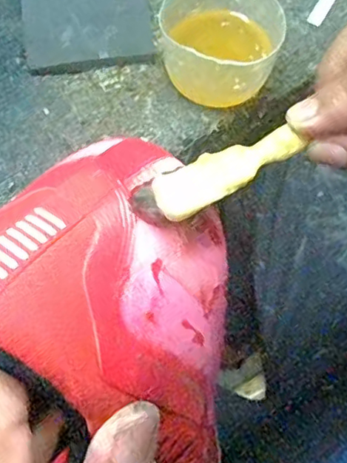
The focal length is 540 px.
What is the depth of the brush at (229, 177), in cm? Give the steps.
Opposite edges: (136, 213), (302, 138)
True span parallel to the image plane ≈ 6.2 cm
Apparent span = sqrt((302 - 136)^2 + (213 - 138)^2) = 182 px
Depth = focal length * true span / apparent span = 540 * 6.2 / 182 = 18.4 cm
